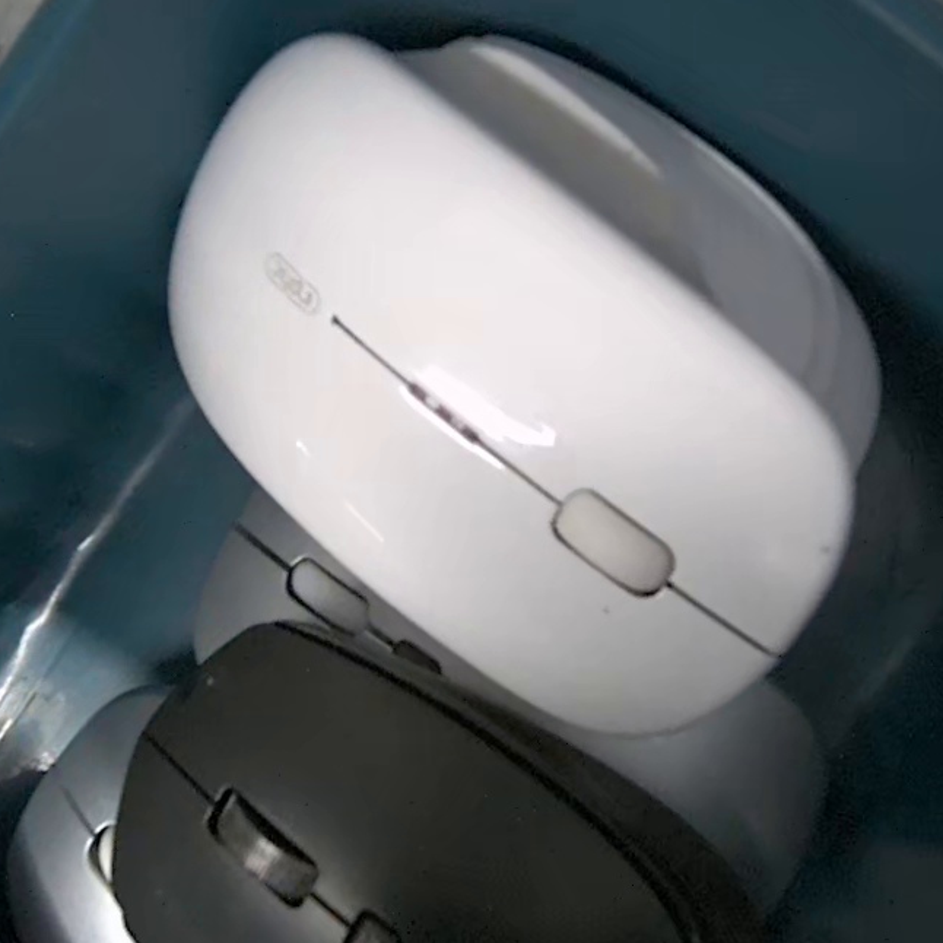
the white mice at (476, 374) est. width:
10.0cm
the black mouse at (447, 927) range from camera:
13.3cm
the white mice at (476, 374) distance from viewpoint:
12.6cm
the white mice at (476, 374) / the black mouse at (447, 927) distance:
6.9cm
